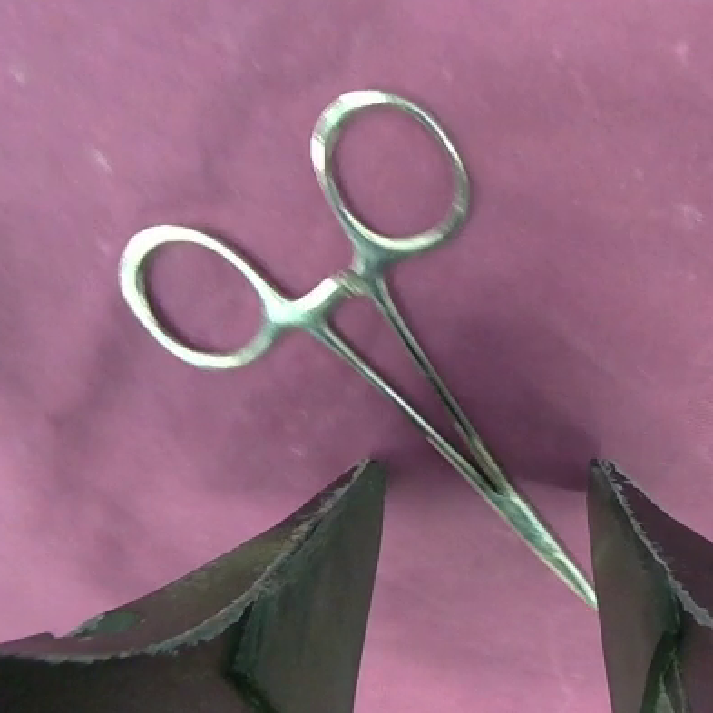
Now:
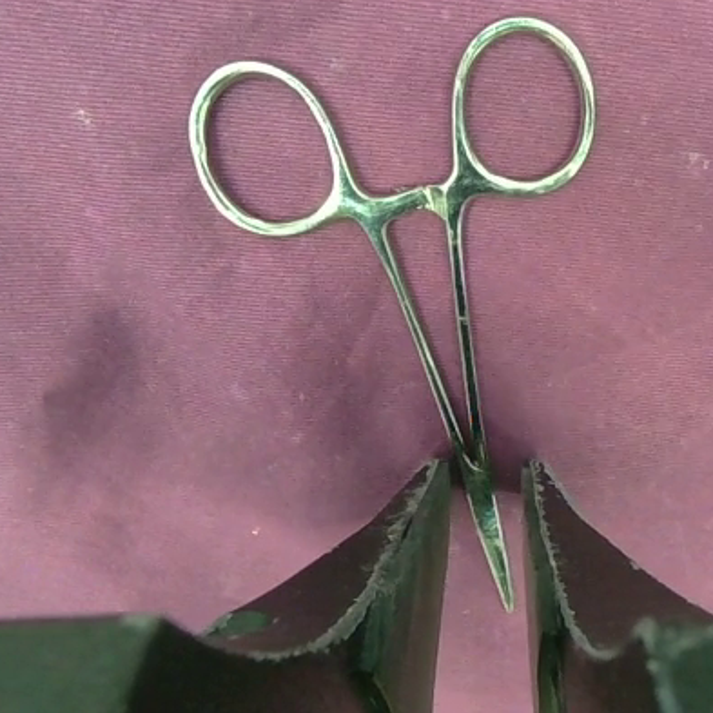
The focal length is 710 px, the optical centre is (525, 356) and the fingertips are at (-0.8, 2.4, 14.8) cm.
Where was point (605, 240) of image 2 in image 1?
[598, 287]
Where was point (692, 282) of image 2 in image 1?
[683, 328]
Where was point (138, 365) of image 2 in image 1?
[140, 391]
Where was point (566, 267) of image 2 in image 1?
[561, 311]
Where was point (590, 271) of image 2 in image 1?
[584, 315]
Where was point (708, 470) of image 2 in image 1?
[695, 502]
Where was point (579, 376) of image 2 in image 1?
[573, 411]
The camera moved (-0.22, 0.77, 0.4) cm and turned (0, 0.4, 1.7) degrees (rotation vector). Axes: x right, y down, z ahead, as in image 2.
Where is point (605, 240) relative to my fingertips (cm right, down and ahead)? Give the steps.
In image 1: (598, 287)
Lens distortion: small
With the camera's turn undone = (598, 287) rotated by (0, -0.4, -1.7) degrees = (591, 285)
Shift in y = 285 - 240 = 45 px
Pixels from centre = 285 - 356 = -71 px
Depth = (focal length * move down - pixels from centre * move ahead) / shift = (710 * 0.77 - (-71) * 0.4) / 45 = (546.7 - (-28.4)) / 45 = 575.1 / 45 = 12.8 cm
Right of the camera = (x - centre x) * depth / focal length = (605 - 525) * 12.8 / 710 = 1.4 cm
Down from the camera = (y - centre y) * depth / focal length = (240 - 356) * 12.8 / 710 = -2.1 cm
Offset = (right, down, depth) - fingertips = (1.4, -2.1, 12.8) - (-0.8, 2.4, 14.8) = (2.2, -4.5, -2.0) cm
Between the fingers? no
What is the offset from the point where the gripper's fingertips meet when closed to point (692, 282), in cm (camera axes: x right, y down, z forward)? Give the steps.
In image 1: (683, 328)
Lens distortion: small
With the camera's turn undone = (683, 328) rotated by (0, -0.4, -1.7) degrees = (677, 323)
Shift in y = 323 - 282 = 41 px
Pixels from centre = 323 - 356 = -33 px
Depth = (focal length * move down - pixels from centre * move ahead) / shift = (710 * 0.77 - (-33) * 0.4) / 41 = (546.7 - (-13.2)) / 41 = 559.9 / 41 = 13.7 cm
Right of the camera = (x - centre x) * depth / focal length = (692 - 525) * 13.7 / 710 = 3.2 cm
Down from the camera = (y - centre y) * depth / focal length = (282 - 356) * 13.7 / 710 = -1.4 cm
Offset = (right, down, depth) - fingertips = (3.2, -1.4, 13.7) - (-0.8, 2.4, 14.8) = (4.0, -3.8, -1.1) cm
Between the fingers? no
